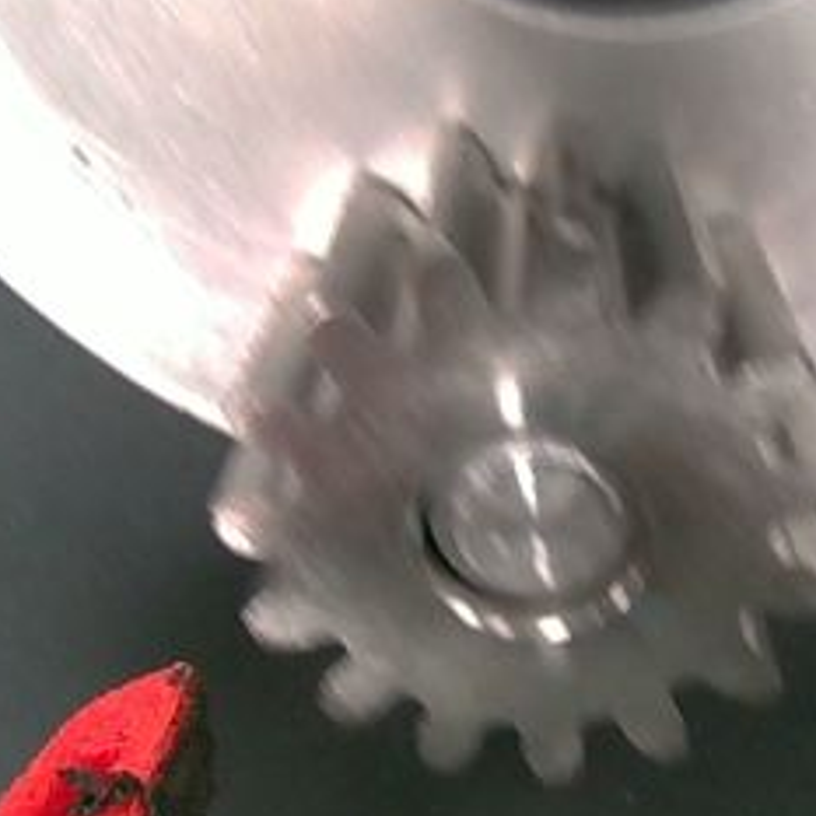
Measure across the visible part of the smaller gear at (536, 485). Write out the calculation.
True size ≈ 4.4 cm
Edge pixels: (498, 728), (585, 174)
Size in the image = √((585 - 498)² + (728 - 174)²) = 561 px
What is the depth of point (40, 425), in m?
0.129
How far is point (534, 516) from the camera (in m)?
0.095
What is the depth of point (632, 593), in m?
0.097
